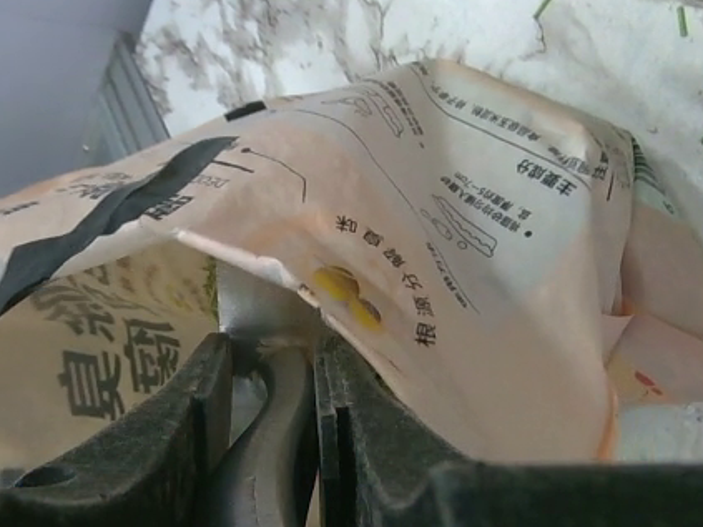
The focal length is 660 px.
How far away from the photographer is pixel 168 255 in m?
0.177

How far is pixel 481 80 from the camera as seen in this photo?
21.3cm

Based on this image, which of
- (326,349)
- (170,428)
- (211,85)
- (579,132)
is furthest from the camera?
(211,85)

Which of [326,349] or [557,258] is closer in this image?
[326,349]

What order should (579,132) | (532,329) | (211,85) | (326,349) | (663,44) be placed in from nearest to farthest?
(326,349)
(532,329)
(579,132)
(663,44)
(211,85)

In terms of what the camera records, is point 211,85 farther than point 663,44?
Yes

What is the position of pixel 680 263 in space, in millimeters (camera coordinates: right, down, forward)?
(103, 0, 212)

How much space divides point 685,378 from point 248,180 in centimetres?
15.6

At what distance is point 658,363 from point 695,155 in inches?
3.07

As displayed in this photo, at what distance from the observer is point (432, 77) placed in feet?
0.714

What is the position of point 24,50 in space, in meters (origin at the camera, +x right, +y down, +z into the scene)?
(-0.325, -0.211, 0.624)

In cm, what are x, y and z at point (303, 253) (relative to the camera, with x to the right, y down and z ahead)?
(-1.0, -0.2, 13.7)

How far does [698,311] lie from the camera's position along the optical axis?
0.211 metres

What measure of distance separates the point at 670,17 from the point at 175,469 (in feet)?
0.807

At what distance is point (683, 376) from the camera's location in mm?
215

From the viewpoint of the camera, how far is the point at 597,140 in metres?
0.194

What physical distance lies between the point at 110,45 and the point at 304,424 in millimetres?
656

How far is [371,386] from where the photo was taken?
0.109 meters

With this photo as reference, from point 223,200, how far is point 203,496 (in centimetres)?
7.0

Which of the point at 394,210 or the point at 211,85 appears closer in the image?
the point at 394,210

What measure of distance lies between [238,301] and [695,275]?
0.488ft

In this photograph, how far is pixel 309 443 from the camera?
108mm

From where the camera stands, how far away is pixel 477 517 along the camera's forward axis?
0.036 meters
